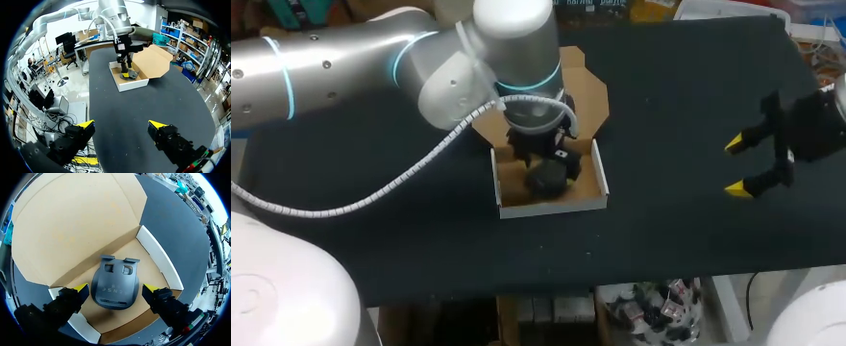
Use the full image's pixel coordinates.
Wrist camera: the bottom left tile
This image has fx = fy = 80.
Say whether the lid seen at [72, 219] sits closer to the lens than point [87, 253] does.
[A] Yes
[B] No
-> [A] Yes
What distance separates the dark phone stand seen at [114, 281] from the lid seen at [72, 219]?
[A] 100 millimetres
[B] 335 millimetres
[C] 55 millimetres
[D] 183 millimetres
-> [A] 100 millimetres
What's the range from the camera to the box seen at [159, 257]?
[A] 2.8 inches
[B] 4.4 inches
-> [B] 4.4 inches
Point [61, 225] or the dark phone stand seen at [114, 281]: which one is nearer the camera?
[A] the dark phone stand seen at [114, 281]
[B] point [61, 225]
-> [B] point [61, 225]
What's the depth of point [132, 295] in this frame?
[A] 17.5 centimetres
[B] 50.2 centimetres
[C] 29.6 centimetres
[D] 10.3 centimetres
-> [D] 10.3 centimetres
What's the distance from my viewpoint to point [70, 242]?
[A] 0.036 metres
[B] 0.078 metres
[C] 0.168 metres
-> [B] 0.078 metres
